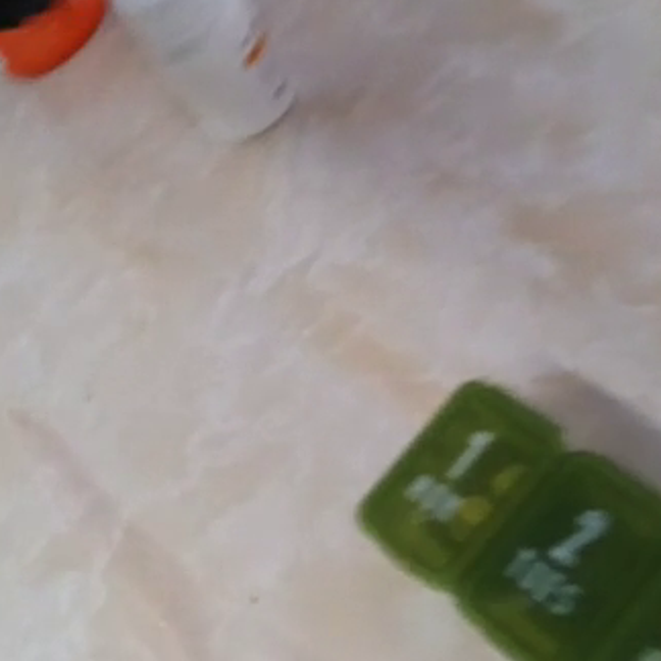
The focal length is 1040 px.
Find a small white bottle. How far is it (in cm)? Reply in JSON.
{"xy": [180, 1], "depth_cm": 27.3}
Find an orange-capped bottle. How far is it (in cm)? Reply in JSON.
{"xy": [39, 45], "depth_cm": 37.7}
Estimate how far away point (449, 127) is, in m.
0.286
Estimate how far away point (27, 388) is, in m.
0.310
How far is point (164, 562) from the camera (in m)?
0.259
